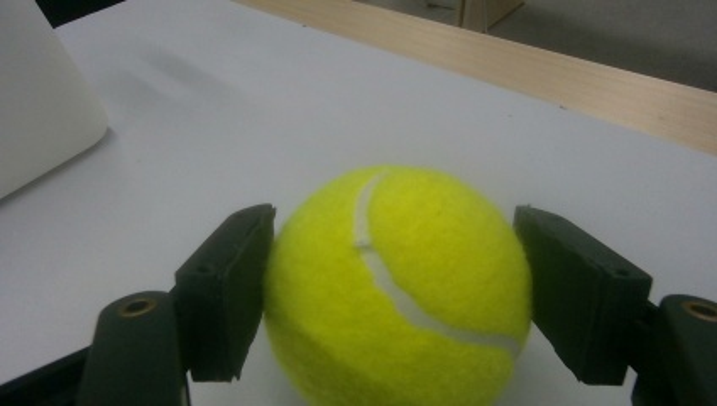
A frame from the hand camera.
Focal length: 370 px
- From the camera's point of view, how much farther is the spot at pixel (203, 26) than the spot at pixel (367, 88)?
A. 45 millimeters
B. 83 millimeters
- B
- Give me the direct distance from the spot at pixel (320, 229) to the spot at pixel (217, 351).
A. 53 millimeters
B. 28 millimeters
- B
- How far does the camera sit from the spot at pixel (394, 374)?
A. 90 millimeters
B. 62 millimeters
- B
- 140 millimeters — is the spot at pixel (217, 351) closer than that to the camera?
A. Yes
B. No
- A
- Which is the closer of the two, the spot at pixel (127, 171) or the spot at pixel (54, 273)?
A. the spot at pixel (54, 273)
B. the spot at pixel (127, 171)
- A
